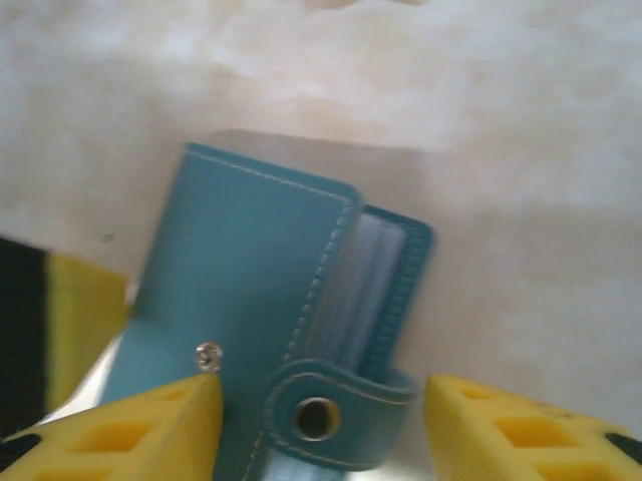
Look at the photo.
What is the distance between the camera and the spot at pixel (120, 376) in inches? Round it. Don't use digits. Five inches
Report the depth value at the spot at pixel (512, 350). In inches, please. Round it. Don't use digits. Four inches
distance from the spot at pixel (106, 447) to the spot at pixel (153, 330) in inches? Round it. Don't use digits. Two inches
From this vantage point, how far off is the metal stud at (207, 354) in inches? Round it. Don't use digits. Four inches
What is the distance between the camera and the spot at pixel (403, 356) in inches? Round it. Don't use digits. Five inches
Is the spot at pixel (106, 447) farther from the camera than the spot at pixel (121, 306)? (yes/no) No
